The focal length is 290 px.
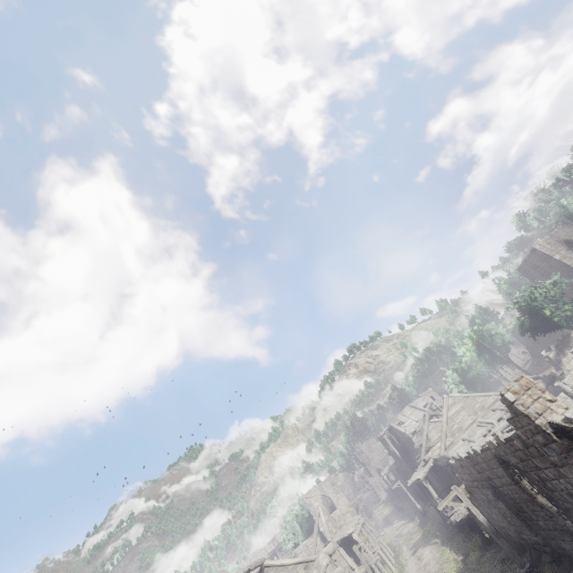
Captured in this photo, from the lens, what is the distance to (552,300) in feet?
88.2

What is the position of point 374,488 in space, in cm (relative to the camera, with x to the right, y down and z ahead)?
(2062, 4721, 6700)

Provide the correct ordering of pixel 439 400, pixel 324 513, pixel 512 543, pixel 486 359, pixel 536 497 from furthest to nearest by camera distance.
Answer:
1. pixel 439 400
2. pixel 486 359
3. pixel 324 513
4. pixel 512 543
5. pixel 536 497

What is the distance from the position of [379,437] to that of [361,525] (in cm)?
1640

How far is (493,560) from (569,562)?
21.3 feet

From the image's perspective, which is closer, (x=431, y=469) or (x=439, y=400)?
(x=431, y=469)

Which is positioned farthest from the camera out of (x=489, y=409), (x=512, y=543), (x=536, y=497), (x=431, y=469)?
(x=431, y=469)

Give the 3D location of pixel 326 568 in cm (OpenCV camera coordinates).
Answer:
(300, 2126, 2156)

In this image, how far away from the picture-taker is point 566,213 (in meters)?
34.0

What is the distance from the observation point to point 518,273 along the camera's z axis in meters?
60.5

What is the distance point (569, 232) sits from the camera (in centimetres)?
3241

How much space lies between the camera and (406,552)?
32594mm

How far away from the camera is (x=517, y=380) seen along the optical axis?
10.5 meters

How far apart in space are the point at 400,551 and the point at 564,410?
37.5m

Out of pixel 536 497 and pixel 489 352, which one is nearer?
pixel 536 497

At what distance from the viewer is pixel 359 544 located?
78.0 ft

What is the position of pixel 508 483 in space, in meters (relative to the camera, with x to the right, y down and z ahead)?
(10.88, 9.65, 14.01)

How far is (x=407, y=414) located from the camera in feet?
151

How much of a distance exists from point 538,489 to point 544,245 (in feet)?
96.1

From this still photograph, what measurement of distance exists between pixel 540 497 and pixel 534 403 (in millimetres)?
6712

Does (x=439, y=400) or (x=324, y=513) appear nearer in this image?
(x=324, y=513)

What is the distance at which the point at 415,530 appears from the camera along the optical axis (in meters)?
36.9

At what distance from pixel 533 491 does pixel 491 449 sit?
2.31m
